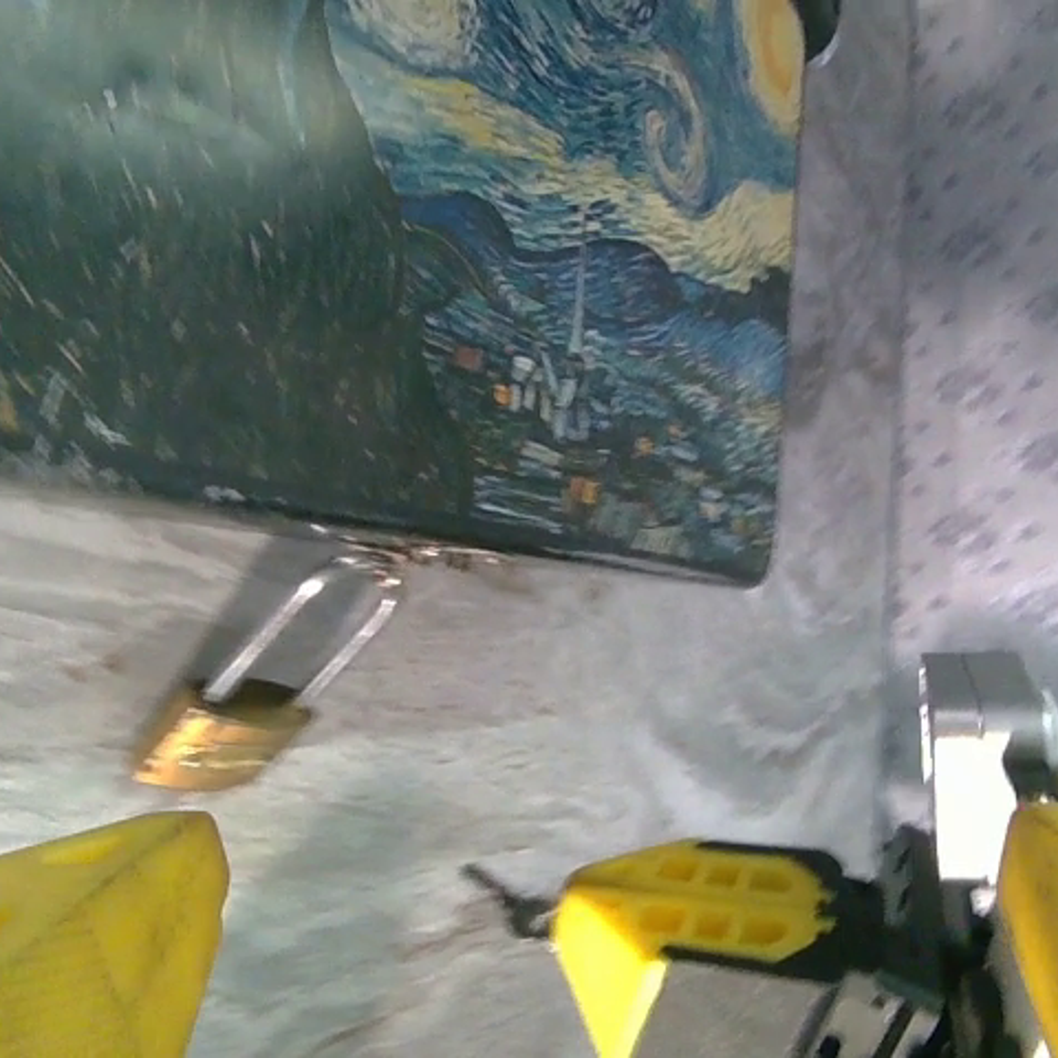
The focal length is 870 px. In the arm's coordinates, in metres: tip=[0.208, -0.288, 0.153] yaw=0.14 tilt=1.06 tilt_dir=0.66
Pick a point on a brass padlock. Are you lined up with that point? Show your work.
Brass padlock: pixel (219, 728)
Spot straight below the gripper: (22, 709)
Error right in the picture ≈ 0.027 m
Error up in the picture ≈ -0.006 m
Picture right, in the arm's axes = (cos(yaw), sin(yaw)) = (cos(0.14), sin(0.14)) = (0.990, 0.140)
Picture up, in the arm's axes = (-sin(yaw), cos(yaw)) = (-0.140, 0.990)
Move = error right × picture right + error up × picture up = 0.027 × (0.990, 0.140) + (-0.006) × (-0.140, 0.990) = (0.028, -0.002) m
New position = tip + move = (0.208, -0.288) + (0.028, -0.002) = (0.236, -0.290) m
Distance to move = √(0.028² + (-0.002)²) = 0.028 m
Lined up (within 0.02 m)? 0.028 ≥ 0.02, so no
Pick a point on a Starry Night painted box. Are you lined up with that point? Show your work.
Starry Night painted box: pixel (386, 265)
Spot straight below the gripper: (22, 709)
Error right in the picture ≈ 0.016 m
Error up in the picture ≈ 0.077 m
Picture right, in the arm's axes = (cos(yaw), sin(yaw)) = (cos(0.14), sin(0.14)) = (0.990, 0.140)
Picture up, in the arm's axes = (-sin(yaw), cos(yaw)) = (-0.140, 0.990)
Move = error right × picture right + error up × picture up = 0.016 × (0.990, 0.140) + 0.077 × (-0.140, 0.990) = (0.005, 0.078) m
New position = tip + move = (0.208, -0.288) + (0.005, 0.078) = (0.213, -0.210) m
Distance to move = √(0.005² + 0.078²) = 0.078 m
Lined up (within 0.02 m)? 0.078 ≥ 0.02, so no
